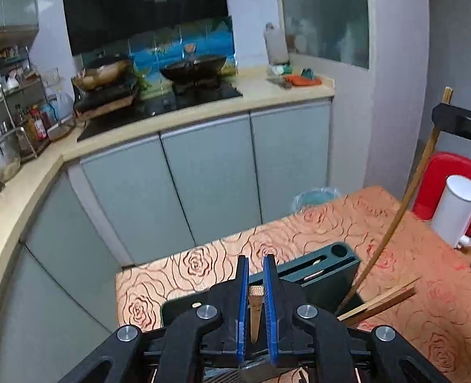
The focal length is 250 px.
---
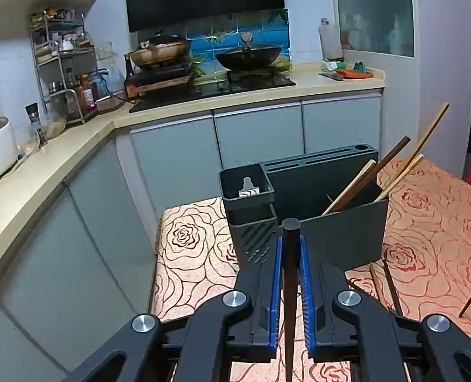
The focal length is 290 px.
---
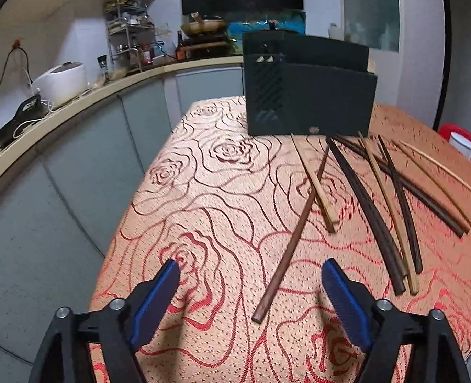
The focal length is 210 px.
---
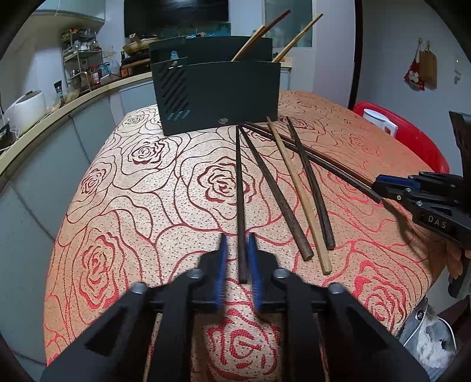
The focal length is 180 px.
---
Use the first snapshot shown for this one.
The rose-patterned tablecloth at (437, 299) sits 30.3 cm from the camera.
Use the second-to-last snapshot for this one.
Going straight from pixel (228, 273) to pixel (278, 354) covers 6.6 cm.
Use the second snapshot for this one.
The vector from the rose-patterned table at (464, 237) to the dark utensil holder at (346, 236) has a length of 23.8 cm.
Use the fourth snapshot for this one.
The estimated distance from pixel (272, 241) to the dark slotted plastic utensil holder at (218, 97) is 23.4 cm.
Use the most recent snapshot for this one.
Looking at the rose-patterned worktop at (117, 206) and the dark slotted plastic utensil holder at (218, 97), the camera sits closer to the rose-patterned worktop.
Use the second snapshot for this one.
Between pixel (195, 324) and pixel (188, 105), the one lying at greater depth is pixel (188, 105).
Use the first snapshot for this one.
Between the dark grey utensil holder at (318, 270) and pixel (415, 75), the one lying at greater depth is pixel (415, 75).
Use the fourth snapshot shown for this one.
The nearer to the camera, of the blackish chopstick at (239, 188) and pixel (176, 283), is pixel (176, 283).
